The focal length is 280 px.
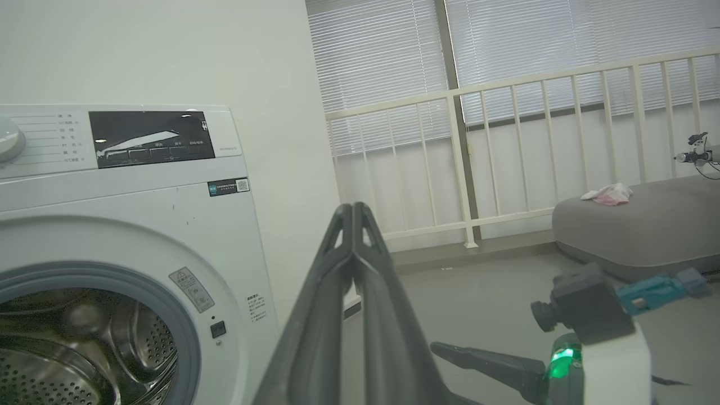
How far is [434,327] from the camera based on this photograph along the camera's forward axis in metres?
1.052

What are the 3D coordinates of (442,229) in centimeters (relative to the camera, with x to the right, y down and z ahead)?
(55.3, 23.0, 178.9)

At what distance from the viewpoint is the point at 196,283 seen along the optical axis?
44.3cm

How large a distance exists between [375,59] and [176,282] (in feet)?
5.151

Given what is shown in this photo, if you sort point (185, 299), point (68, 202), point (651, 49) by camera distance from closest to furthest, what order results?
point (68, 202)
point (185, 299)
point (651, 49)

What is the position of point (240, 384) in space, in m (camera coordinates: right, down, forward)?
(-0.203, 0.331, 0.466)

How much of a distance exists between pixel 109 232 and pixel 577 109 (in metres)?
2.059

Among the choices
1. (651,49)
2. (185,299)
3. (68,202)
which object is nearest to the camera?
(68,202)

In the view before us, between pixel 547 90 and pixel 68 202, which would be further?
pixel 547 90

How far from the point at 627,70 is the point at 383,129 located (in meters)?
1.408

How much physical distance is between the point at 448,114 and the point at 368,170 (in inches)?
23.26

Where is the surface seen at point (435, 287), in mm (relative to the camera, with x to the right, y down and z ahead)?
(387, 467, 1365)

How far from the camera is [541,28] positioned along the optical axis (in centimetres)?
149.3

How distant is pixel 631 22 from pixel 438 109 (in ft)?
3.810

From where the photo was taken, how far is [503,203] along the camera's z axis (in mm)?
1731

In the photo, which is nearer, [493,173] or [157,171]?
[157,171]

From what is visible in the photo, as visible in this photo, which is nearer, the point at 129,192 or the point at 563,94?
the point at 129,192

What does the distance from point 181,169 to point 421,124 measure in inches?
57.68

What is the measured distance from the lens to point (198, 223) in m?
0.430

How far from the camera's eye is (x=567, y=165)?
161.9cm

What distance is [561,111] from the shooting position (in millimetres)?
1560

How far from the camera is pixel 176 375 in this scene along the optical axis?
42.3 centimetres

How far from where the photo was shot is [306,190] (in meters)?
1.209
